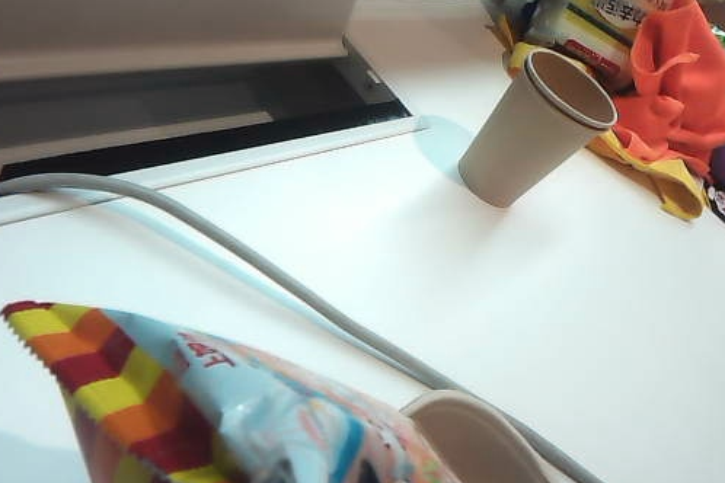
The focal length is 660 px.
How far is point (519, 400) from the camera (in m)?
0.374
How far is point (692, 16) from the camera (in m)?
0.662
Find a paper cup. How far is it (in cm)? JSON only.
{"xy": [552, 109], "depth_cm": 42.5}
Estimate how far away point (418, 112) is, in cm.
52.2
